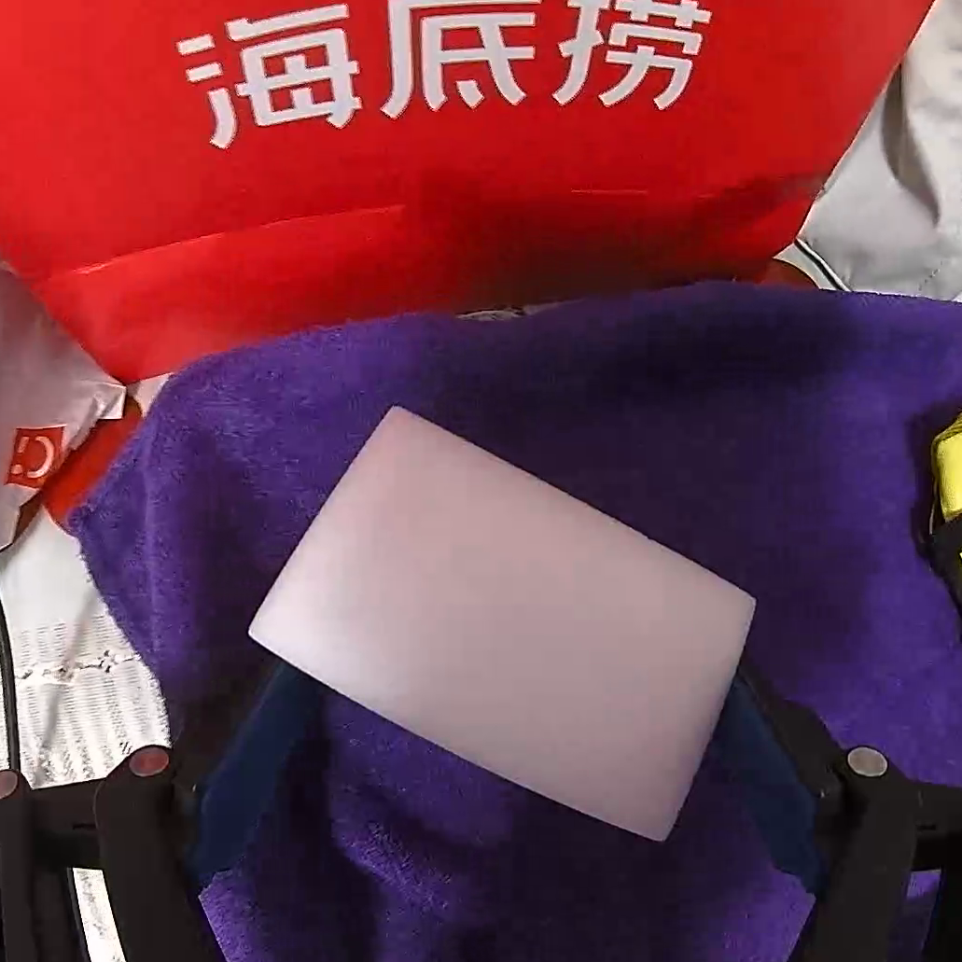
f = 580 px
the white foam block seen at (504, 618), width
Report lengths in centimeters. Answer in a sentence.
In reality, the white foam block seen at (504, 618) is 4.9 cm wide.
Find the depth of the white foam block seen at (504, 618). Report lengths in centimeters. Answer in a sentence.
The white foam block seen at (504, 618) appears at a camera distance of 9.4 cm.
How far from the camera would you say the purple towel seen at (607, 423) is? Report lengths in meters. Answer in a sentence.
Seen from the camera, the purple towel seen at (607, 423) lies at a depth of 0.141 m.
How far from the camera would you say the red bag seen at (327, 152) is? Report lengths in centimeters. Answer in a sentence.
In camera coordinates, the red bag seen at (327, 152) has a depth of 9.5 cm.
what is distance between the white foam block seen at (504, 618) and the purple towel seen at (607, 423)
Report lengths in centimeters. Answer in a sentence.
A string stretched from the white foam block seen at (504, 618) to the purple towel seen at (607, 423) would measure 6.6 cm.
